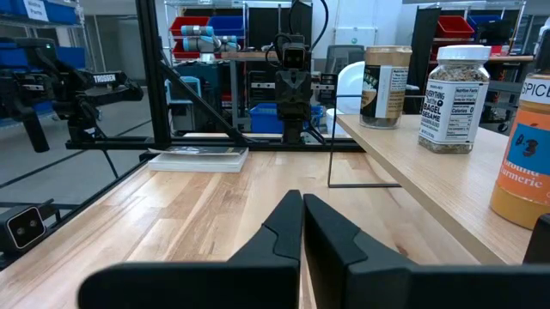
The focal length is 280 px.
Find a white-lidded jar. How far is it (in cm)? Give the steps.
Location: (457, 86)
Edges: (443, 152), (465, 45)
Apparent span = sqrt((465 - 443)**2 + (152 - 45)**2) = 109 px
True span ~ 10.5 cm
Distance from the camera = focal length * true span / apparent span = 280 * 10.5 / 109 = 27.0 cm
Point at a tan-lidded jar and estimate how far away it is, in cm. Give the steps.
Location: (387, 58)
Edges: (381, 128), (389, 45)
Apparent span = sqrt((389 - 381)**2 + (128 - 45)**2) = 83 px
True span ~ 11.0 cm
Distance from the camera = focal length * true span / apparent span = 280 * 11.0 / 83 = 37.1 cm
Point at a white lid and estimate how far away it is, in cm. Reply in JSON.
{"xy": [476, 52], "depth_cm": 25.8}
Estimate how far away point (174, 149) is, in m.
0.716
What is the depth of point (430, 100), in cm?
30.0
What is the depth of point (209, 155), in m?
0.671
